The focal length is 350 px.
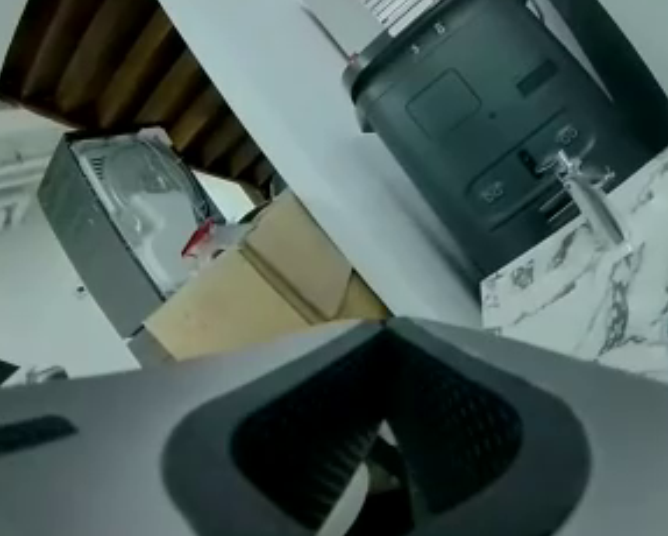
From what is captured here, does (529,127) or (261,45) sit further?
(261,45)

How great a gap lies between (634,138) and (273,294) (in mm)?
969

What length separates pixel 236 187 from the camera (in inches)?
119.98

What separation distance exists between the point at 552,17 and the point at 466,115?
2.019ft

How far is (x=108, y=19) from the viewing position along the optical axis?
1470 mm

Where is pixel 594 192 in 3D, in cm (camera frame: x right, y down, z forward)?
(36.1, -8.4, 40.2)

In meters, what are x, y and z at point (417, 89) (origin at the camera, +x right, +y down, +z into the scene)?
(0.202, -0.430, 0.761)

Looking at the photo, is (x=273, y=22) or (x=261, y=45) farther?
(x=273, y=22)

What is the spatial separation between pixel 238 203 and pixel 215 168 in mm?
370

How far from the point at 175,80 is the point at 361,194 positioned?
1.802 m

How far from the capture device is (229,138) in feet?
8.745

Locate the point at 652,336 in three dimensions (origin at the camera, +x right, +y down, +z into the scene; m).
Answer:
(0.452, 0.137, 0.412)

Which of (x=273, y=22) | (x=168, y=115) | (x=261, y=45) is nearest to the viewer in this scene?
(x=261, y=45)

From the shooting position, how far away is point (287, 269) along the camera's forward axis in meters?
0.780

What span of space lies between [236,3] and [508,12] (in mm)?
960

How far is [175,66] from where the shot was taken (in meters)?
1.952

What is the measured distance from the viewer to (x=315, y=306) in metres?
0.789

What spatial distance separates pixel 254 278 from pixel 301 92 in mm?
646

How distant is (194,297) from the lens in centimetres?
86.7

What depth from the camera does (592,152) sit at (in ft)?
2.237

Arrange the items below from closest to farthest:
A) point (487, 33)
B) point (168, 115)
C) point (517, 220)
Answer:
point (487, 33) < point (517, 220) < point (168, 115)

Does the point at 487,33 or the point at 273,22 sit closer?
the point at 487,33

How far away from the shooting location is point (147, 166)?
160.4 cm
